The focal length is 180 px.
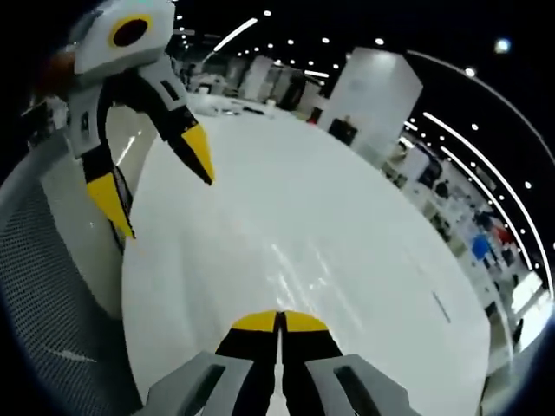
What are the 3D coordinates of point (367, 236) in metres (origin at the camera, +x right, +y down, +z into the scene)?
(0.201, 0.034, 0.380)

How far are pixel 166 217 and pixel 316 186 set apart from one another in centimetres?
36.1

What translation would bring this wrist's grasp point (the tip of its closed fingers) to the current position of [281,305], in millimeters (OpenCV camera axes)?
(-8, 43, 69)

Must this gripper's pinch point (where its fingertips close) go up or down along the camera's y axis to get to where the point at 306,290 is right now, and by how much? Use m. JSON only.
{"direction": "down", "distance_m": 0.035}

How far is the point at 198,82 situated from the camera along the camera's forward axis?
9.849 feet

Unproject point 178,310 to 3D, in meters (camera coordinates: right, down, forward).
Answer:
(-0.100, 0.089, 0.147)

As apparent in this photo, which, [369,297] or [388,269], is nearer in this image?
[369,297]

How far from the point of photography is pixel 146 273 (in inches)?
6.21

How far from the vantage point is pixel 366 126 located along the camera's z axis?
212.3 centimetres

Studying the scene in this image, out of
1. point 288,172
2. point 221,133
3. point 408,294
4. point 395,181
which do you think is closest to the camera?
point 408,294

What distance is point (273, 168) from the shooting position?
448 mm

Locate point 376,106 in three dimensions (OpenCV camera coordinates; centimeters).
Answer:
(137.0, -160.2, 191.2)

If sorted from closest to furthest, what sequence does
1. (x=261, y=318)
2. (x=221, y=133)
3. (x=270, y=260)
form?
(x=261, y=318)
(x=270, y=260)
(x=221, y=133)

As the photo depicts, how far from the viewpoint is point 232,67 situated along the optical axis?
11.922 feet

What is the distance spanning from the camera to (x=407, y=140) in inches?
147.91

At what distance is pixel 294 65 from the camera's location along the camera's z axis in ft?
12.344

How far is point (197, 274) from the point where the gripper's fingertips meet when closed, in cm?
11.7

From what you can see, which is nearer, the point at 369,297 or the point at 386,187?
the point at 369,297

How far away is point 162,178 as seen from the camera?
27.4cm

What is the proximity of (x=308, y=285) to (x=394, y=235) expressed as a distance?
36.3 cm

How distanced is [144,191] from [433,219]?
4.841 metres

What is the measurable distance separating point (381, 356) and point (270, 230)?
26.0 centimetres

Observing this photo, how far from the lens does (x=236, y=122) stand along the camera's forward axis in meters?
0.665

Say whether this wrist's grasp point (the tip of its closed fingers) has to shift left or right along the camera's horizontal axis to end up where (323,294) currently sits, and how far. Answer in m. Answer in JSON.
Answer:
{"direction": "right", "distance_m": 0.050}

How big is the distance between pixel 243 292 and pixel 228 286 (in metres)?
0.018

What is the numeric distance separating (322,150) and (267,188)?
549 millimetres

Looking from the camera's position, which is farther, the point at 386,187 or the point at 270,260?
the point at 386,187
